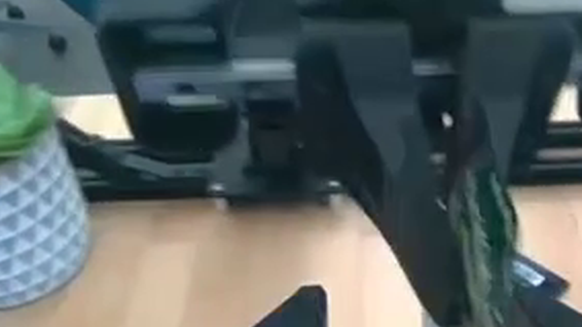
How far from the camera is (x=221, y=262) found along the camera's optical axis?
0.57 m

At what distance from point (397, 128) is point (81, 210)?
0.45 m

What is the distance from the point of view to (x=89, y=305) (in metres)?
0.55

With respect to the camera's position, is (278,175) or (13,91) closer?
(13,91)

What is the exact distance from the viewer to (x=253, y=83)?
214 mm

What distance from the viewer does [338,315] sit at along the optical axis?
1.665 feet

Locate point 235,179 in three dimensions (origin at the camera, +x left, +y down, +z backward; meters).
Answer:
(0.049, 0.016, -0.620)

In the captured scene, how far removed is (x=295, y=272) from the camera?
0.55m

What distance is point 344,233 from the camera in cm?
58.1

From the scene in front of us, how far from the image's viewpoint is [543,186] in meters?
0.60

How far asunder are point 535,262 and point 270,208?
0.790ft

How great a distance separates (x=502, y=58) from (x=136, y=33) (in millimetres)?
103

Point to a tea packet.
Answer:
[478, 317]

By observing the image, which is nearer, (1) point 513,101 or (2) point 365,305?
(1) point 513,101

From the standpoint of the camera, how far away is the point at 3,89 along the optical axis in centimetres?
51.7

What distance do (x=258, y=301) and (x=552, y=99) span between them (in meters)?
0.38

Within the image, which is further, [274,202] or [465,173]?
[274,202]

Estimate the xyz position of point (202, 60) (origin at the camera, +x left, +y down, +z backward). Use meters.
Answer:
(0.026, -0.030, -0.205)
